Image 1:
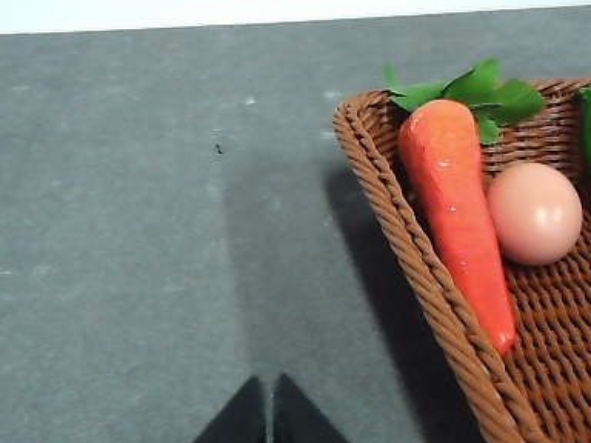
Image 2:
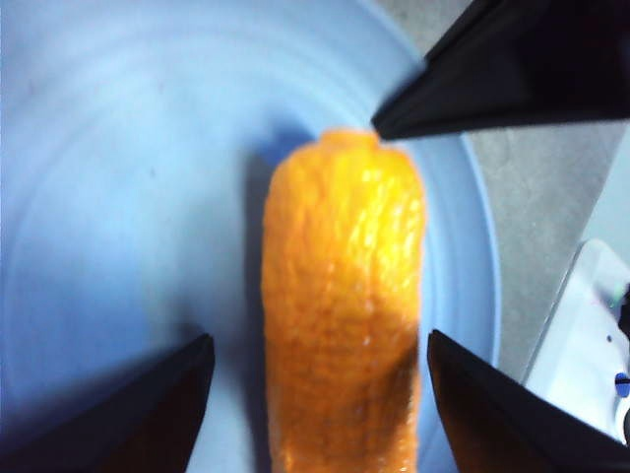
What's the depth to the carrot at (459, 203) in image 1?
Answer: About 32.1 cm.
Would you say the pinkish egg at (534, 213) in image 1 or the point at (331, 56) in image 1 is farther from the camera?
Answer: The point at (331, 56) in image 1.
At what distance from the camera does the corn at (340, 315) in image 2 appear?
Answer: About 11.1 cm.
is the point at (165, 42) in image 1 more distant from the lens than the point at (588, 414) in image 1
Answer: Yes.
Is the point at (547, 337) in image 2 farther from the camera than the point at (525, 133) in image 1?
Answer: No.
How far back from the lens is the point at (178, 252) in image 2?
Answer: About 12.9 cm.
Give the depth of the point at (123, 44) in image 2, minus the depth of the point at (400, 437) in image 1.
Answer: -14.9 cm.
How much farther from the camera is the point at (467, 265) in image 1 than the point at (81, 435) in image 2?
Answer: 22.3 cm.
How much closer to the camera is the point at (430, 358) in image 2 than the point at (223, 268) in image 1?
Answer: 24.5 cm.
